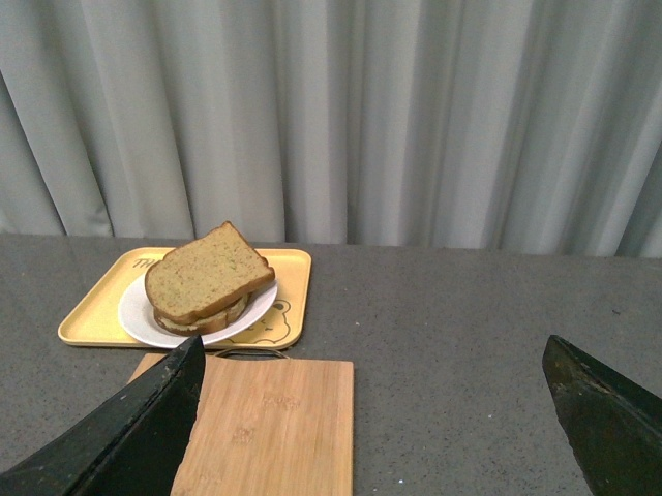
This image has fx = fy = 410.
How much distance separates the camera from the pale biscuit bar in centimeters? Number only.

pale biscuit bar not found

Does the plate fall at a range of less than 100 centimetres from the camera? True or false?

true

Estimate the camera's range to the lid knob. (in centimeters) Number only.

can't see any lid knob

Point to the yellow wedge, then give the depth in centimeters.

not in the image

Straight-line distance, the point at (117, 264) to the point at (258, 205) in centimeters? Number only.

24.2

